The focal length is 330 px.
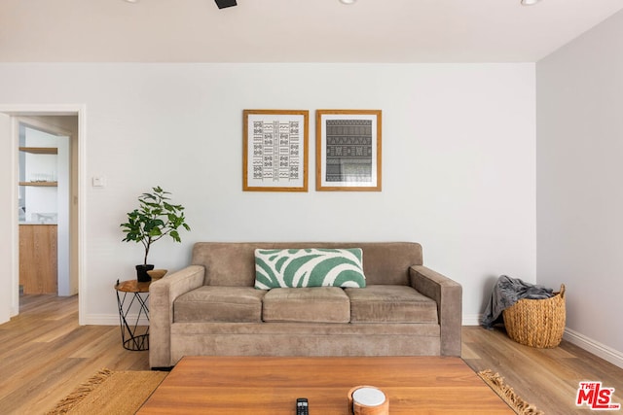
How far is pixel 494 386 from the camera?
202 cm

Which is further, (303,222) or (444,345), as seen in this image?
(303,222)

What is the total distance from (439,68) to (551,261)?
2.04m

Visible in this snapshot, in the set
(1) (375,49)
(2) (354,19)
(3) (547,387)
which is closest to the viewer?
(3) (547,387)

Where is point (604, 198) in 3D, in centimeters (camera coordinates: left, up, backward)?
(-215, 6, -245)

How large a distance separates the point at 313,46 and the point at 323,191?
1.27 metres

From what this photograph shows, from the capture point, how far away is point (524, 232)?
3168 mm

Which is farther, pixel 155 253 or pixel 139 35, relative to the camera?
pixel 155 253

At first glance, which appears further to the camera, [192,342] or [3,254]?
[3,254]

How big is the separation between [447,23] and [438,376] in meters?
2.39

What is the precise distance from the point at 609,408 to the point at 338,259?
1.80 m

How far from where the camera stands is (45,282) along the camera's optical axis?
4.31 m

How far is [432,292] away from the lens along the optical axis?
2322 mm

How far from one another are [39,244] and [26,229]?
244 millimetres

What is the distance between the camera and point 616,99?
237 cm

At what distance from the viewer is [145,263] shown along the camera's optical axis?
2.81 metres

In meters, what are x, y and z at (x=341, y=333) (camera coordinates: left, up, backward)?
(-0.20, -0.83, -2.20)

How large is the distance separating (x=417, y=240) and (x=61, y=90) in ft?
12.1

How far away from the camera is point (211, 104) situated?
316 centimetres

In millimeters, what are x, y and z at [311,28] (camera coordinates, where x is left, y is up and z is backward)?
(4, 1369, -2551)

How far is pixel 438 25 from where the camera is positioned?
251cm

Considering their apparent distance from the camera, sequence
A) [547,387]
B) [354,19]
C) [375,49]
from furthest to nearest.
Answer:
1. [375,49]
2. [354,19]
3. [547,387]

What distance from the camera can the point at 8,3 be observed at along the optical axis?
2.25 meters
